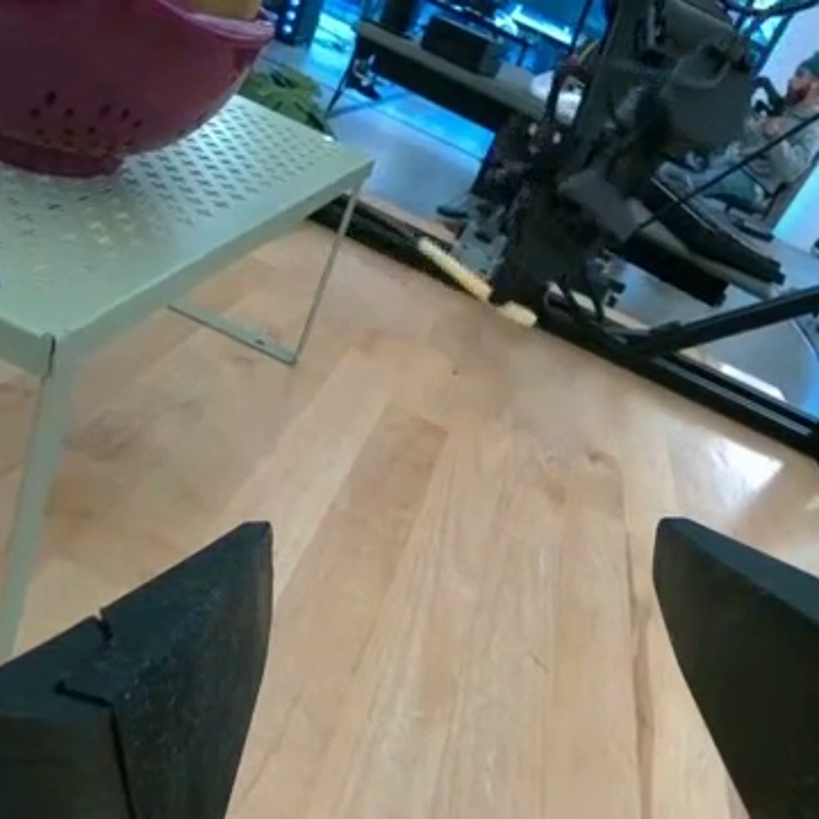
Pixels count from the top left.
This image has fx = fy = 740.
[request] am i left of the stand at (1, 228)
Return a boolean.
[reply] false
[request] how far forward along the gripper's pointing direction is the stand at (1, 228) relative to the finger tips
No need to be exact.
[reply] 0.13 m
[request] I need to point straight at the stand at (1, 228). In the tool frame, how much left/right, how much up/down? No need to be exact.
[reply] left by 0.13 m; up by 0.03 m
